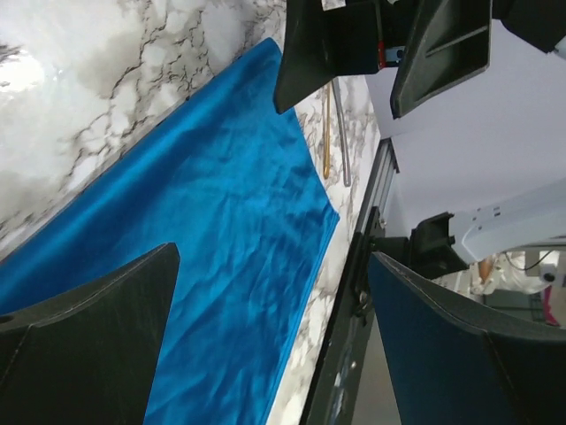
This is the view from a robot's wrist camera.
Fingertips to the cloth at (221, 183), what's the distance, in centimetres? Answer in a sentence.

The fingertips are 13.9 centimetres from the cloth at (221, 183).

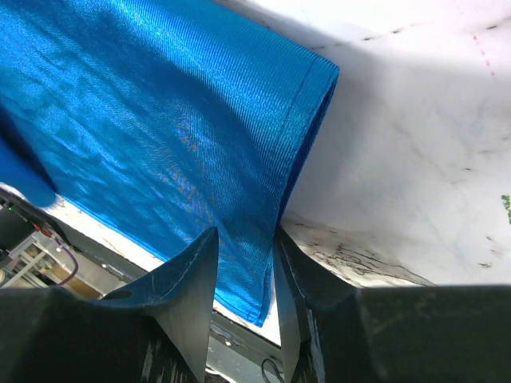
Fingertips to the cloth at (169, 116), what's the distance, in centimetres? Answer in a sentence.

The fingertips are 6.3 centimetres from the cloth at (169, 116).

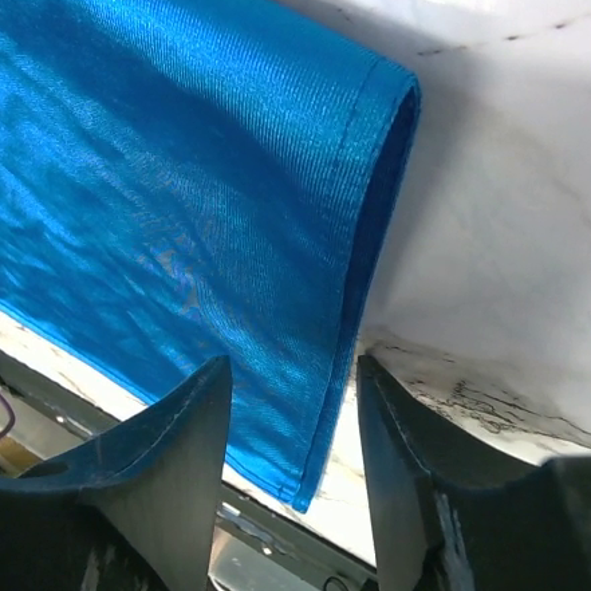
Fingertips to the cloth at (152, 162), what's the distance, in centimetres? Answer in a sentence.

The fingertips are 6.6 centimetres from the cloth.

